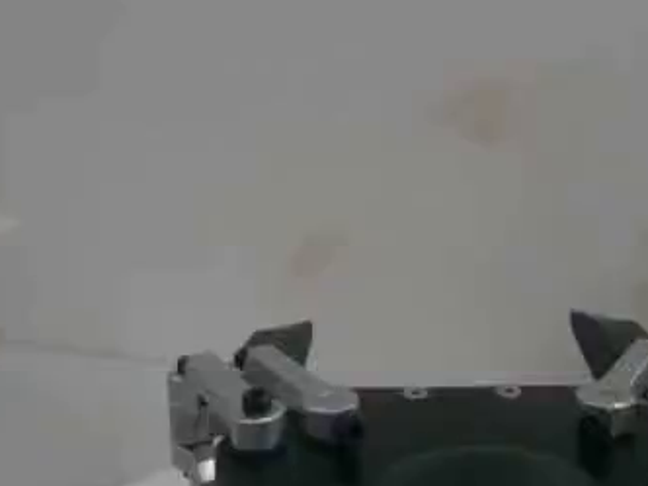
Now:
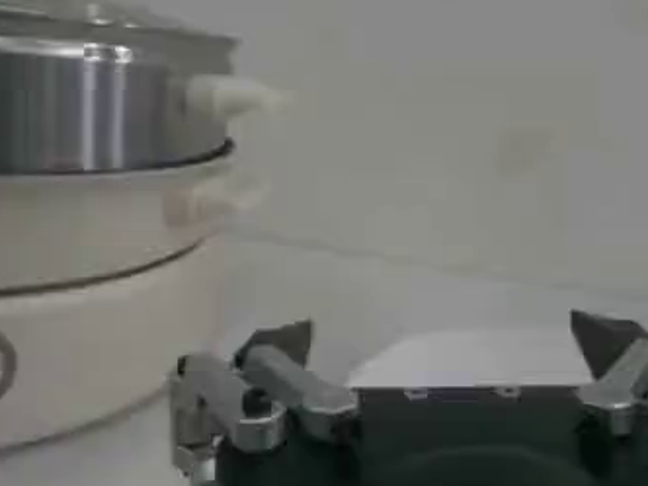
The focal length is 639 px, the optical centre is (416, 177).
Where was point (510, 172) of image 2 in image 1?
[304, 272]
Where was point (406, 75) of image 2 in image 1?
[198, 174]
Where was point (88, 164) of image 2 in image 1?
out of view
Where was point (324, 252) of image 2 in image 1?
[108, 358]
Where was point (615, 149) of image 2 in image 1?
[407, 249]
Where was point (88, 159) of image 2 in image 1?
out of view
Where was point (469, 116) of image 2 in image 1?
[262, 216]
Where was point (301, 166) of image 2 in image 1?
[85, 267]
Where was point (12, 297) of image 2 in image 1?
out of view
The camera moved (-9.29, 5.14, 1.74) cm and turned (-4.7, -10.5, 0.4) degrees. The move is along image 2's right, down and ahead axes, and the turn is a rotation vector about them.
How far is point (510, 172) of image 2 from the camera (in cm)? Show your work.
In image 1: (304, 272)
Lens distortion: small
Without the rotation = (304, 272) rotated by (4.7, 10.5, -0.4) degrees = (423, 218)
Parallax in x = 423 - 510 = -87 px
Pixels from centre = 423 - 416 = 7 px
Depth = (focal length × move right - pixels from centre × move ahead) / parallax = (639 × (-9.29) - 7 × 1.74) / (-87) = (-5936.31 - 12.18) / (-87) = -5948.49 / (-87) = 68.4 cm
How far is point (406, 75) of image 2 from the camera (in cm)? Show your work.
In image 1: (198, 174)
Lens distortion: small
Without the rotation = (198, 174) rotated by (4.7, 10.5, -0.4) degrees = (322, 124)
Parallax in x = 322 - 406 = -84 px
Pixels from centre = 322 - 416 = -94 px
Depth = (focal length × move right - pixels from centre × move ahead) / parallax = (639 × (-9.29) - (-94) × 1.74) / (-84) = (-5936.31 - (-163.56)) / (-84) = -5772.75 / (-84) = 68.7 cm
